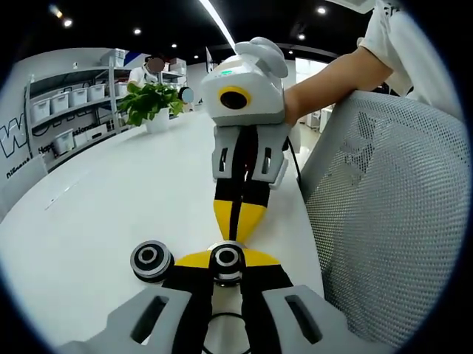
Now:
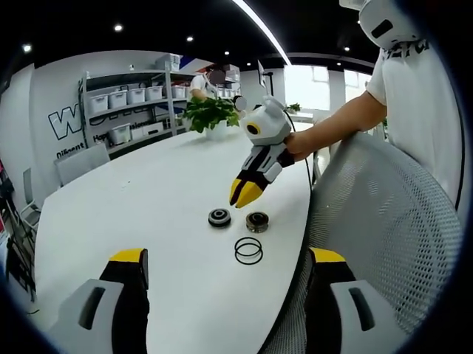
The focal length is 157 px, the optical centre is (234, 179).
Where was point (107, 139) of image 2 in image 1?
[52, 150]
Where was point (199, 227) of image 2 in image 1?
[125, 283]
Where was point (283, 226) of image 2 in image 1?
[279, 257]
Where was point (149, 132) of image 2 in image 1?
[93, 136]
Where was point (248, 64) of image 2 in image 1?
[196, 57]
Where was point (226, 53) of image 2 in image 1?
[173, 46]
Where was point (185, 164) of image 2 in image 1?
[116, 165]
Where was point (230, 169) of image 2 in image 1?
[170, 164]
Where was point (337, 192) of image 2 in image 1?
[352, 181]
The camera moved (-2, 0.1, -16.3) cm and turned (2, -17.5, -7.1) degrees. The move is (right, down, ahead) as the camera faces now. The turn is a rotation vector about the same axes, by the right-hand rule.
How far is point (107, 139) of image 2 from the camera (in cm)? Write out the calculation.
In image 1: (52, 150)
Lens distortion: too large to triangulate
Estimated depth ~ 184.6 cm
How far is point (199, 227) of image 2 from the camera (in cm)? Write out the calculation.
In image 1: (125, 283)
Lens distortion: too large to triangulate
Estimated depth ~ 29.5 cm
